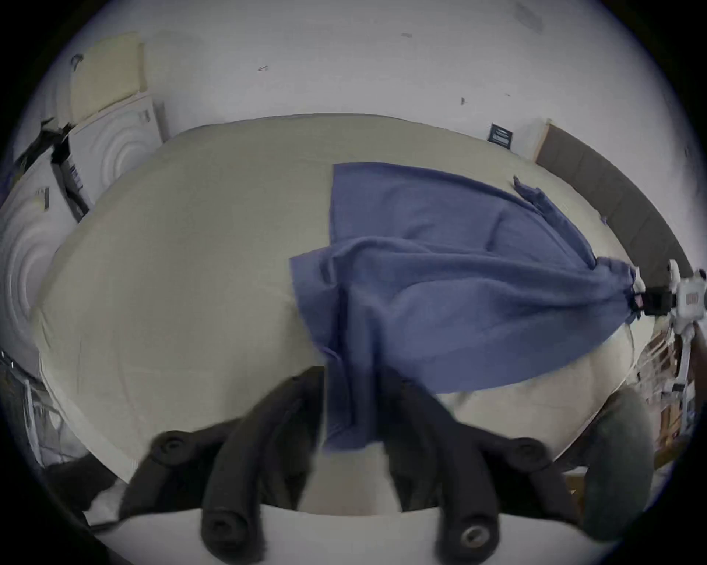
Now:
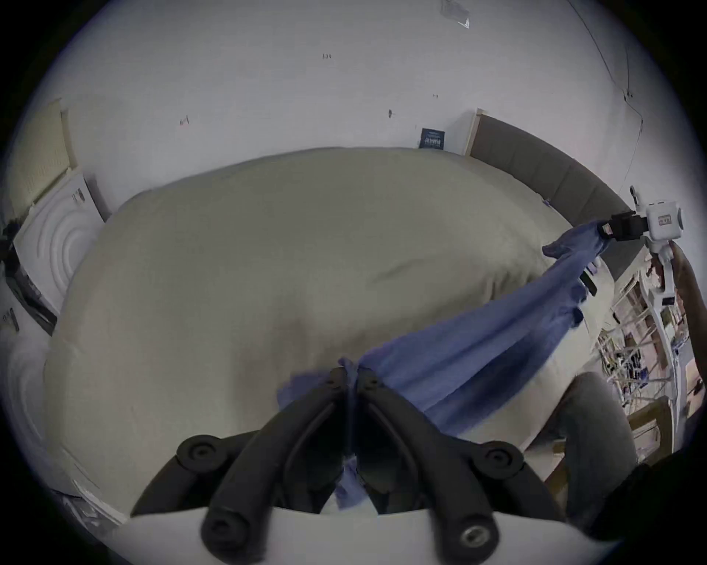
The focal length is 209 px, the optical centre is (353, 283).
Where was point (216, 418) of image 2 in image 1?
[211, 275]
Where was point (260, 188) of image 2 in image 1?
[329, 128]
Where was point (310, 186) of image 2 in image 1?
[379, 134]
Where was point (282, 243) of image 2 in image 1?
[346, 157]
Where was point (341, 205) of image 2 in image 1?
[408, 150]
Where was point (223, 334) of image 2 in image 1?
[261, 203]
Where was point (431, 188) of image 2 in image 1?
[496, 166]
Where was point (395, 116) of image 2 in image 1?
[467, 104]
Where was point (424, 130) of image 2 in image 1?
[494, 126]
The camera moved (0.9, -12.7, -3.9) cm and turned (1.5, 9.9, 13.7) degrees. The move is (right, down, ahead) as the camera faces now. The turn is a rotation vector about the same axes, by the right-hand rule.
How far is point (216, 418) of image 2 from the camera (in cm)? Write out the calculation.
In image 1: (211, 275)
Lens distortion: too large to triangulate
Estimated depth ≈ 17.4 cm
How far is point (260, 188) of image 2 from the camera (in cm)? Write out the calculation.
In image 1: (329, 128)
Lens distortion: too large to triangulate
Estimated depth ≈ 51.9 cm
